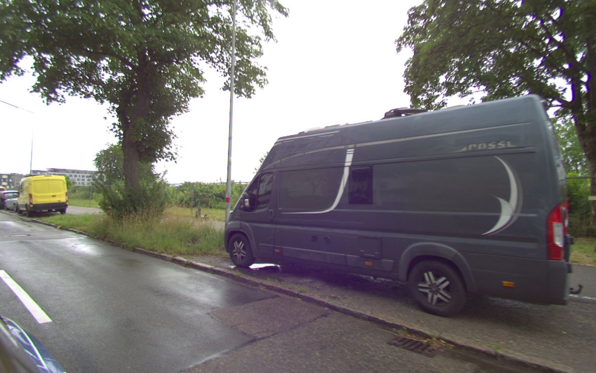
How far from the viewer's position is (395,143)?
15.4ft

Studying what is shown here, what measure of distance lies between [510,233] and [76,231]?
542 inches

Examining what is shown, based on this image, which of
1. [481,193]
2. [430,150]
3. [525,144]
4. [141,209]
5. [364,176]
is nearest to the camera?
[525,144]

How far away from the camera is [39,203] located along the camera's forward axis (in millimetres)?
20085

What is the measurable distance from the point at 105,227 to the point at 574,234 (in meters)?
11.9

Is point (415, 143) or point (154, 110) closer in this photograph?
point (415, 143)

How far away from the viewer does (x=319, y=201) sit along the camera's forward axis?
5.57m

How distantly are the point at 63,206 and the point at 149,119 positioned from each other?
41.3ft

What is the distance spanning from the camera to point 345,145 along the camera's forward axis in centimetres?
531

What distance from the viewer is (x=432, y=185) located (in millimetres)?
4339

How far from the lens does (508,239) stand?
379cm

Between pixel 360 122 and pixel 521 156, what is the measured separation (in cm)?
220

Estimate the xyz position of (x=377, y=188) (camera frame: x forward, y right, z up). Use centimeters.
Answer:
(484, 116, -3)

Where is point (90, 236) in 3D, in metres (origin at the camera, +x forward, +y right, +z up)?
(11.13, -7.03, -1.64)

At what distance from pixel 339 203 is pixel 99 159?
239 ft

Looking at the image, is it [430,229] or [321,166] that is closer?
[430,229]

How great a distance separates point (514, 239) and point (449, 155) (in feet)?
3.88

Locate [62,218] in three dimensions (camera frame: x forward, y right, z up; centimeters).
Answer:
(1631, -1174, -154)

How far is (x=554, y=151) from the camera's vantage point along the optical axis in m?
3.51

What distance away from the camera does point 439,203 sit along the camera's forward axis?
428 cm

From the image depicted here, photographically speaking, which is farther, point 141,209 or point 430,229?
point 141,209

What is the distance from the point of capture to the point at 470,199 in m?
4.07

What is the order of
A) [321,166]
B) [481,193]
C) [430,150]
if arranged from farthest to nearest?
[321,166] → [430,150] → [481,193]
